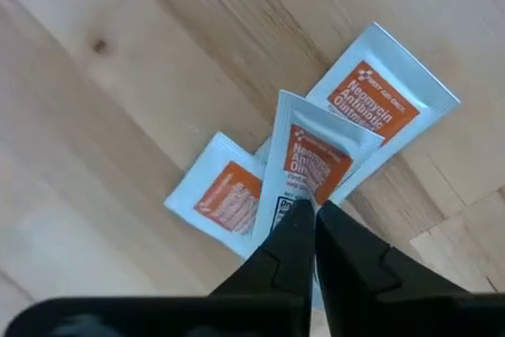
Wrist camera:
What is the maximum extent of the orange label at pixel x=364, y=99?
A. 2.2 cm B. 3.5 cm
A

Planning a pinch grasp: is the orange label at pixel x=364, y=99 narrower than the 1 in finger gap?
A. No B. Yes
B

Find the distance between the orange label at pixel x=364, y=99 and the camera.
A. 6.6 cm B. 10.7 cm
B

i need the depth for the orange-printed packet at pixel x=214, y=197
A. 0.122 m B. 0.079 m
A

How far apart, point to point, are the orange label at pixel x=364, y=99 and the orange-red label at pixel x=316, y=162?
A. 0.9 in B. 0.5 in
A

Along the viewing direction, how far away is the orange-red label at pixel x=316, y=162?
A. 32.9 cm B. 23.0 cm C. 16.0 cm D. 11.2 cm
D

